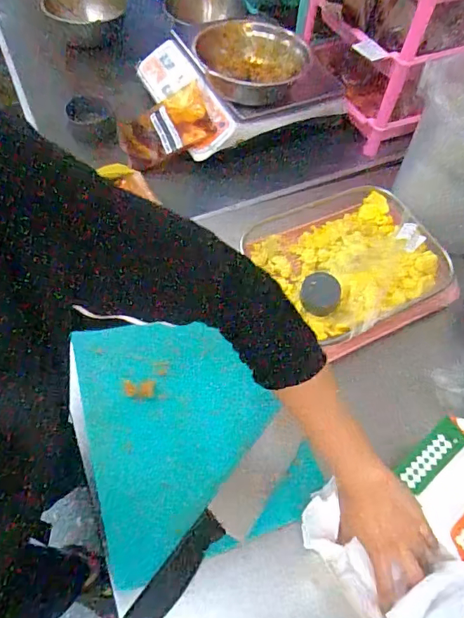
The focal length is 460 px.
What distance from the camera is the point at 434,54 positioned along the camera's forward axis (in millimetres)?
707

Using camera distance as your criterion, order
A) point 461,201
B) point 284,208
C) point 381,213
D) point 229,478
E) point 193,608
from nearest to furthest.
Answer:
point 193,608 < point 229,478 < point 461,201 < point 381,213 < point 284,208

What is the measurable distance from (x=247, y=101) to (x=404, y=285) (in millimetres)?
397

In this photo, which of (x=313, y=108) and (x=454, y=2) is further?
(x=313, y=108)

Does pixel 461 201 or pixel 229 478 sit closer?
pixel 229 478

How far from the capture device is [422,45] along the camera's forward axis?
715 millimetres

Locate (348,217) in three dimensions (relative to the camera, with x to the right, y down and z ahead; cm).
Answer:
(19.0, -14.9, 72.9)

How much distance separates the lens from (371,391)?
0.614m

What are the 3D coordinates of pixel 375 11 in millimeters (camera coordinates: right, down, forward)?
(264, -548, 787)

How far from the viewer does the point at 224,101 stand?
746 millimetres

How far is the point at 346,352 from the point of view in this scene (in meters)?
0.624

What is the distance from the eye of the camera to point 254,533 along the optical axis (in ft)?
1.685

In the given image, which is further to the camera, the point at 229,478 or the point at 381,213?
the point at 381,213

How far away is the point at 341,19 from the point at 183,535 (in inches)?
35.60

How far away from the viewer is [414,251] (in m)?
0.664

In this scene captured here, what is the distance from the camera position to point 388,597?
46.6 centimetres

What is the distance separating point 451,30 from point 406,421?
62.1cm

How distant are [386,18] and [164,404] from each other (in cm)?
79.0

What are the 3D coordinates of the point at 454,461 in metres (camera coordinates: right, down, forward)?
(0.244, 0.166, 0.517)

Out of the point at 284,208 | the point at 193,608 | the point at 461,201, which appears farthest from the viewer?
the point at 284,208

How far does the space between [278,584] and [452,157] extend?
1.954 ft

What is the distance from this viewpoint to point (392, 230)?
697 mm

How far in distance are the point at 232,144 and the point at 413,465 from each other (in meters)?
0.591
